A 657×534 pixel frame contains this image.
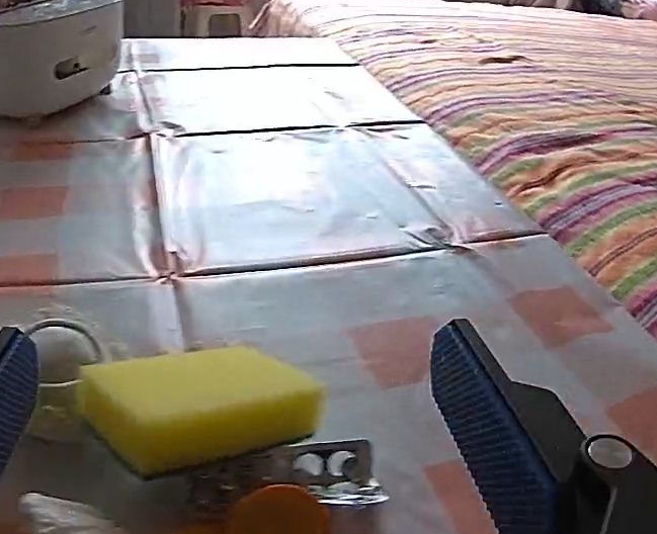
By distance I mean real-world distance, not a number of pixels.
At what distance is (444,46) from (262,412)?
0.918 m

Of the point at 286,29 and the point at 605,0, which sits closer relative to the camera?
the point at 286,29

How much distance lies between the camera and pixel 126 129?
23.52 inches

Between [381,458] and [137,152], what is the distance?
15.52 inches

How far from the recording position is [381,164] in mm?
575

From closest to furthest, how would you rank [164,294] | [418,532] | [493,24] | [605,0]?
[418,532] < [164,294] < [493,24] < [605,0]

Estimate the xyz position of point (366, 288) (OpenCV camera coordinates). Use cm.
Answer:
(2.5, 1.4, 40.4)

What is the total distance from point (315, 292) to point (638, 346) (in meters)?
0.214

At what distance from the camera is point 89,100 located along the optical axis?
67.1 cm

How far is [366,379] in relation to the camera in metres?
0.331

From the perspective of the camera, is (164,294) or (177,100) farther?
(177,100)

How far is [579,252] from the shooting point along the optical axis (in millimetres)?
491

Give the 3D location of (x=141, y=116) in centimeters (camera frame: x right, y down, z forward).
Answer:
(-20.0, -16.0, 63.2)

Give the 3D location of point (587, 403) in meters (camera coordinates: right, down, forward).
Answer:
(0.145, 0.079, 0.321)

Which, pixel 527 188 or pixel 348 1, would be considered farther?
pixel 348 1

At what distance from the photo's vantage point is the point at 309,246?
443 millimetres

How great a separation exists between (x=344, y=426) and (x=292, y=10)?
1235mm

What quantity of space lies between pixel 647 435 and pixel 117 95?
65.4cm

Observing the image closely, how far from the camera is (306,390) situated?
266mm

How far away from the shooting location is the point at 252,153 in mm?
572

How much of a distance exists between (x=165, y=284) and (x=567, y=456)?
1.081 feet

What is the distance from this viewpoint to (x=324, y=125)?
2.133 feet

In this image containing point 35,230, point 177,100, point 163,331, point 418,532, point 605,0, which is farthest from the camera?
point 605,0
